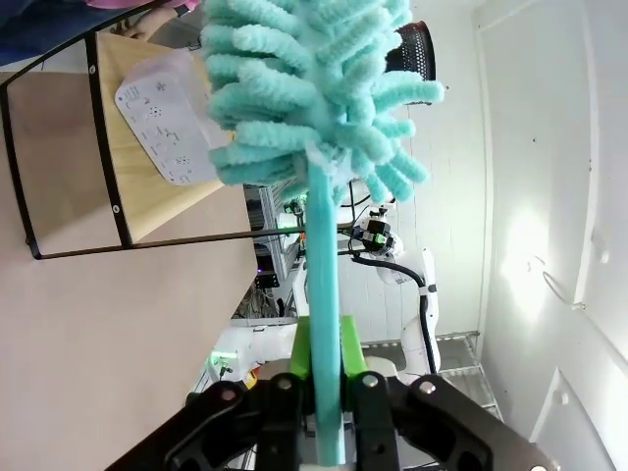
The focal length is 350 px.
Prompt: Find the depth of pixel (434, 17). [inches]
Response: 116.5 in

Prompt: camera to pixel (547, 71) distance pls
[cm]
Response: 207.7 cm

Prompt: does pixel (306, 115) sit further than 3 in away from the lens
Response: Yes

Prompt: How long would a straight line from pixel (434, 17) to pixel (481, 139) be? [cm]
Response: 139.3 cm

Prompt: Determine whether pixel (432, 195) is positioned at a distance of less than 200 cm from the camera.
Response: No

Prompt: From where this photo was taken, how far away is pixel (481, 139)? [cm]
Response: 336.3 cm

